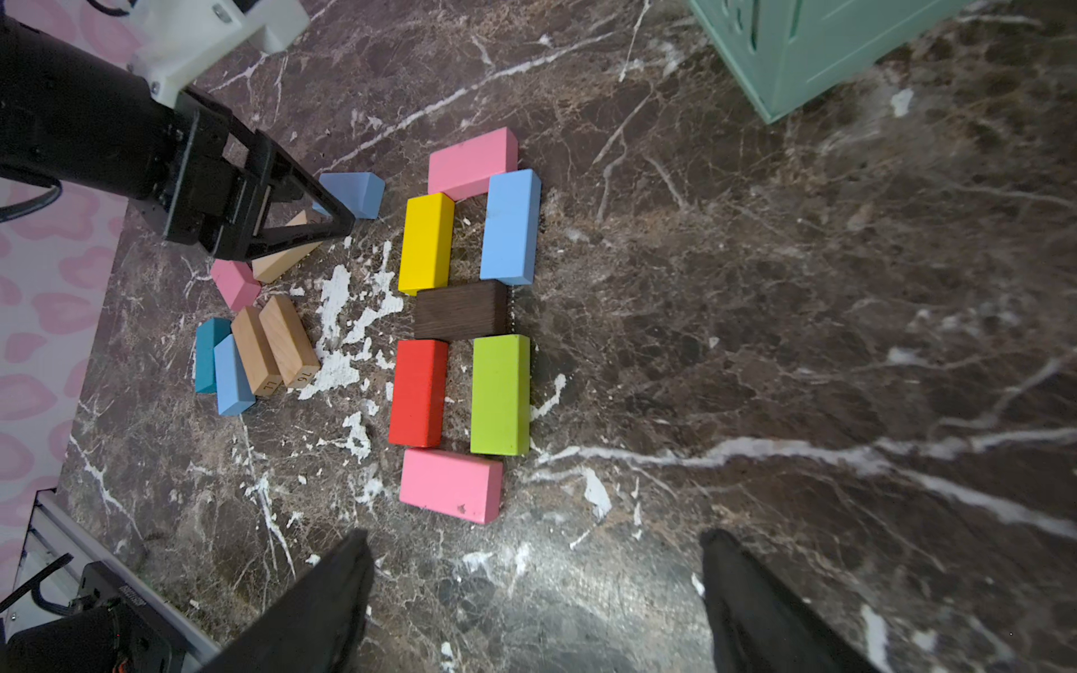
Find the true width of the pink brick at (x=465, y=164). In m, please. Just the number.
0.034
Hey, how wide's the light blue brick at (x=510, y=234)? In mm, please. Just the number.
32
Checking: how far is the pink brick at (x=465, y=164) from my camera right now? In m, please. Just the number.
0.241
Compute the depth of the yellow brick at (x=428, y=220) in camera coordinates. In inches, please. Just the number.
9.8
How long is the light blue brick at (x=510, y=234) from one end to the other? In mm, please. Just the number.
63
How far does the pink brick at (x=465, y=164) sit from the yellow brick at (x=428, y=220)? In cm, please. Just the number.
4.1
